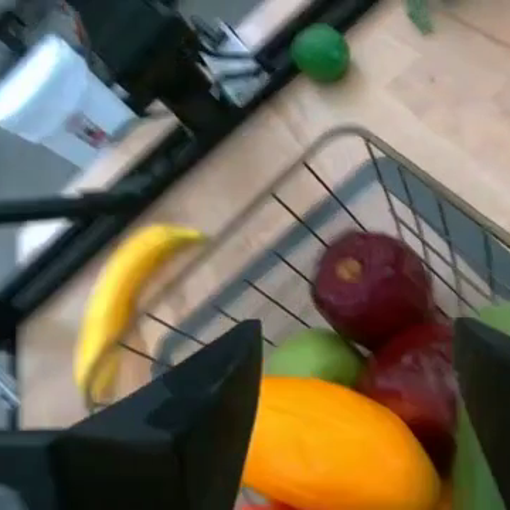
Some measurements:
Which side of the photo, bottom or top, should a crop start from so that the green ball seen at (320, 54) disappears before the green pear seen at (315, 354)? Return JSON.
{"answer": "top"}
To set a sponge in the opposite half of the image from the part of the basket seen at (353, 186), should the robot put it in the left or right half? Return JSON.
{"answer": "left"}
Flicking between left and right images of a stereo camera here, which would appear to jump more: the green pear or the green ball? Return JSON.
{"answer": "the green pear"}
